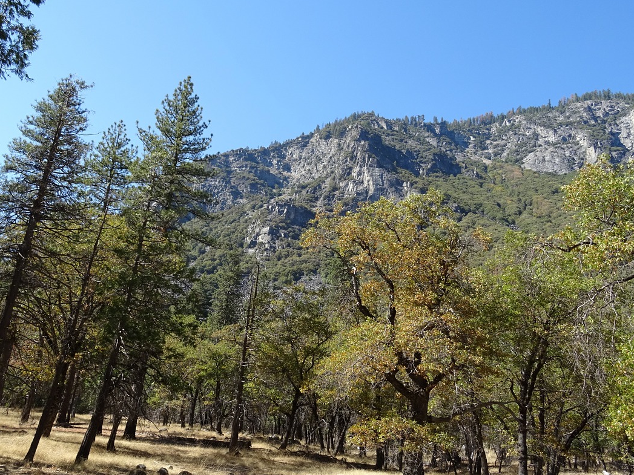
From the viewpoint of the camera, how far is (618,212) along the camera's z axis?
451 inches

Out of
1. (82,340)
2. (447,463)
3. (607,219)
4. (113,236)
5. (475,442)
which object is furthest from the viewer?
(447,463)

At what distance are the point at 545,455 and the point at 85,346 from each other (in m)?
19.4

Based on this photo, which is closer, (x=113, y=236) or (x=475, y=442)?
(x=113, y=236)

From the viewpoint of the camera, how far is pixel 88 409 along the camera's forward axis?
59142mm

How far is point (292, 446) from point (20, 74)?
33.2 m

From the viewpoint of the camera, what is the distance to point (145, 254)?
1566 cm

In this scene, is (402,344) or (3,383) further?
(3,383)

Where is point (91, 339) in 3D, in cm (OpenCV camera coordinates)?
(-937, 424, 1621)

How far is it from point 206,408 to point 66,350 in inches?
1851

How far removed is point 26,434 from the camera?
20.7 metres

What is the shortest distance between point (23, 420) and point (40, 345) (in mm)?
16397

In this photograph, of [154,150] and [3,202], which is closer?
[3,202]

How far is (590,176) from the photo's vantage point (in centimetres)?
1195

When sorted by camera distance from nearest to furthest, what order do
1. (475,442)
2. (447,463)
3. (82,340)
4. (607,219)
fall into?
(607,219) → (82,340) → (475,442) → (447,463)

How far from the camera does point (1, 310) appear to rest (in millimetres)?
14000

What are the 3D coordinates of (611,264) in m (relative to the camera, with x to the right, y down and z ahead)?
(7.47, 0.69, 10.88)

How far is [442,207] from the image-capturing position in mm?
16569

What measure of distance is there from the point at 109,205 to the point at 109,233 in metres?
2.11

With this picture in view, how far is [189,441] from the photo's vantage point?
30.3 meters

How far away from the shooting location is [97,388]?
17.7 metres

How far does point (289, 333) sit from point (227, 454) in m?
8.22

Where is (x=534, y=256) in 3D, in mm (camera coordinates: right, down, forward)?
(6438, 554, 12562)
